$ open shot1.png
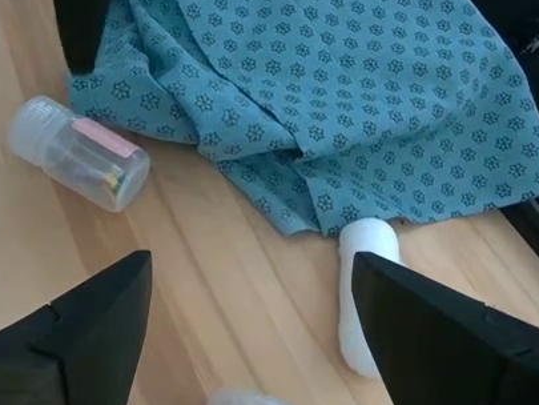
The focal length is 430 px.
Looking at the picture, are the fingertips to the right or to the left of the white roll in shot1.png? Left.
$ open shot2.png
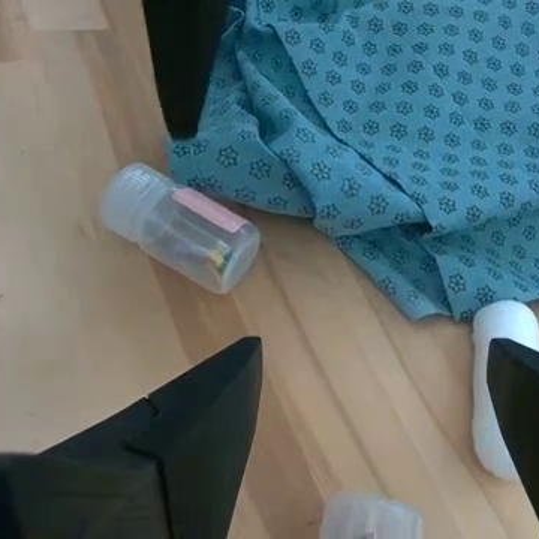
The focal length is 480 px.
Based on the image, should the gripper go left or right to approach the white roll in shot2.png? Right.
